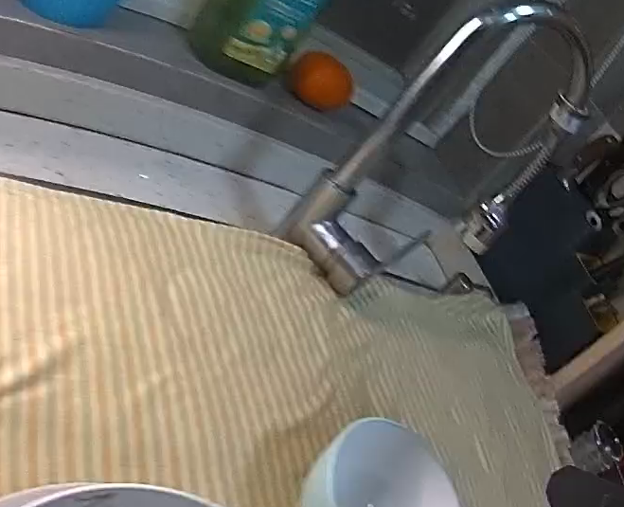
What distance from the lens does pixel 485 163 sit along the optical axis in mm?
800

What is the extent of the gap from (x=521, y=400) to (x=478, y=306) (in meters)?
0.118

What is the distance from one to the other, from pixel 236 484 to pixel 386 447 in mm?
90

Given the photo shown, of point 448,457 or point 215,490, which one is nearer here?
point 215,490

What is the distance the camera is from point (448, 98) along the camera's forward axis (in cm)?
83.2

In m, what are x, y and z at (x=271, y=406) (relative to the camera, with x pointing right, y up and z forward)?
(-0.024, -0.093, 0.350)

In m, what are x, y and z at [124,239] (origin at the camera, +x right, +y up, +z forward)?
(-0.123, 0.011, 0.373)

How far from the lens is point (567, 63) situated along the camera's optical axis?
0.723 meters

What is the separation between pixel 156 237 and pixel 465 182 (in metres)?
0.541

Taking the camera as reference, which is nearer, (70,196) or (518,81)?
(70,196)

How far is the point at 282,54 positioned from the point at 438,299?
11.45 inches

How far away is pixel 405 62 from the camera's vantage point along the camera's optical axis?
0.832 m

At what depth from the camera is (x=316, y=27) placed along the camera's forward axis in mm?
718

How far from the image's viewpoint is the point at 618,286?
68.6cm

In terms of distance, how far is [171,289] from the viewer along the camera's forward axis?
36.8 cm

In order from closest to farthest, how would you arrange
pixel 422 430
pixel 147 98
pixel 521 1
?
1. pixel 521 1
2. pixel 422 430
3. pixel 147 98

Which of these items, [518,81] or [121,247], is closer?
[121,247]

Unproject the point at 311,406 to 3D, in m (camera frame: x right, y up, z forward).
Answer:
(0.001, -0.098, 0.374)

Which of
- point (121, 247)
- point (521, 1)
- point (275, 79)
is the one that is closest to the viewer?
point (121, 247)

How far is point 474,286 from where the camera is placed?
686mm

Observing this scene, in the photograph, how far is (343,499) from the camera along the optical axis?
0.987 feet

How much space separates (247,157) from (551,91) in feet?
1.461

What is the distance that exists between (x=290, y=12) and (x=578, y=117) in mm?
277
